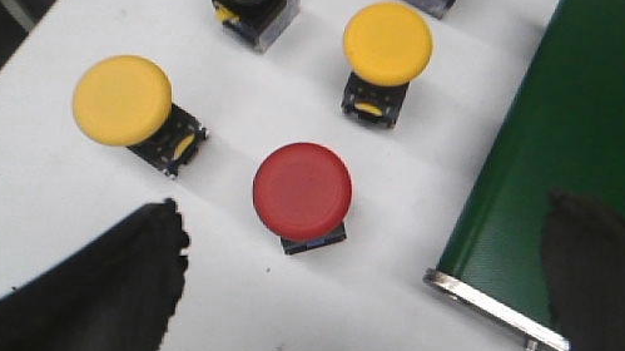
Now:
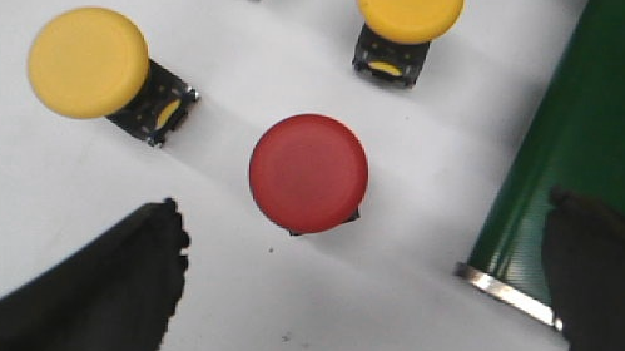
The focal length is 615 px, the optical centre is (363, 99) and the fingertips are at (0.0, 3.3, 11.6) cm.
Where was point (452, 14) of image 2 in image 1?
[423, 60]
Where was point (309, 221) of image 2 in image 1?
[302, 229]
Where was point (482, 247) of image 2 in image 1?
[448, 256]
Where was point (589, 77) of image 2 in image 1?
[533, 112]
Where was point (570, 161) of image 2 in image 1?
[519, 182]
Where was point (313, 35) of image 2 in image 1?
[308, 83]
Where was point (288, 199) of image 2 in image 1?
[284, 211]
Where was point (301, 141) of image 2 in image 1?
[297, 163]
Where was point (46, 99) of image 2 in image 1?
[86, 129]
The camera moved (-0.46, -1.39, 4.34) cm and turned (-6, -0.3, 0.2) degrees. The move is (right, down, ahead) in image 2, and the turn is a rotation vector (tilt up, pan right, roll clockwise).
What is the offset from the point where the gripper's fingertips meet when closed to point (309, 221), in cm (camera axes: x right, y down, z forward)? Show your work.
Match in image 1: (302, 229)
Lens distortion: small
Corrected for the turn = (302, 229) rotated by (6, 0.3, -0.2) degrees = (307, 163)
Parallax in y = 163 - 221 = -58 px
Pixels from centre = 163 - 99 = 64 px
Depth = (focal length * move down - pixels from centre * move ahead) / parallax = (615 * (-1.39) - 64 * 4.34) / (-58) = (-854.85 - 277.76) / (-58) = -1132.61 / (-58) = 19.5 cm
Right of the camera = (x - centre x) * depth / focal length = (309 - 363) * 19.5 / 615 = -1.7 cm
Down from the camera = (y - centre y) * depth / focal length = (221 - 99) * 19.5 / 615 = 3.9 cm
Offset = (right, down, depth) - fingertips = (-1.7, 3.9, 19.5) - (0.0, 3.3, 11.6) = (-1.7, 0.6, 7.9) cm
Between the fingers? no
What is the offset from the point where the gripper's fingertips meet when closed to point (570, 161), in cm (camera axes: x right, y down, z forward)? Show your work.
Match in image 1: (519, 182)
Lens distortion: small
Corrected for the turn = (519, 182) rotated by (6, 0.3, -0.2) degrees = (521, 117)
Parallax in x = 521 - 570 = -49 px
Pixels from centre = 521 - 363 = 158 px
Depth = (focal length * move right - pixels from centre * move ahead) / parallax = (615 * (-0.46) - 158 * 4.34) / (-49) = (-282.9 - 685.72) / (-49) = -968.62 / (-49) = 19.8 cm
Right of the camera = (x - centre x) * depth / focal length = (570 - 363) * 19.8 / 615 = 6.7 cm
Down from the camera = (y - centre y) * depth / focal length = (161 - 99) * 19.8 / 615 = 2.0 cm
Offset = (right, down, depth) - fingertips = (6.7, 2.0, 19.8) - (0.0, 3.3, 11.6) = (6.7, -1.3, 8.2) cm
Between the fingers? no
